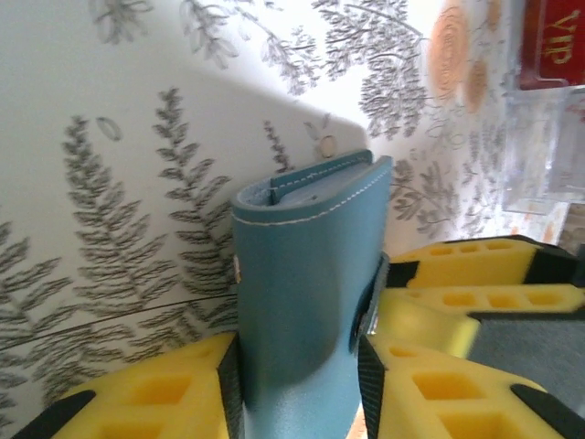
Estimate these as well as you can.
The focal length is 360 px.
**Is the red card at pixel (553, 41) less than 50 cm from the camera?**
yep

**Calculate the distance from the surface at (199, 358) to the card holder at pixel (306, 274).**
I'd say 3.0 cm.

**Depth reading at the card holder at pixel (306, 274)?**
It's roughly 7.9 cm from the lens.

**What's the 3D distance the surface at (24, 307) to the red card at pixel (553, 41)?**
I get 28.0 cm.

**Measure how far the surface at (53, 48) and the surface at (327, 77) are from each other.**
It comes to 7.3 cm.

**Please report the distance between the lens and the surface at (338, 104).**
Approximately 11.7 cm.

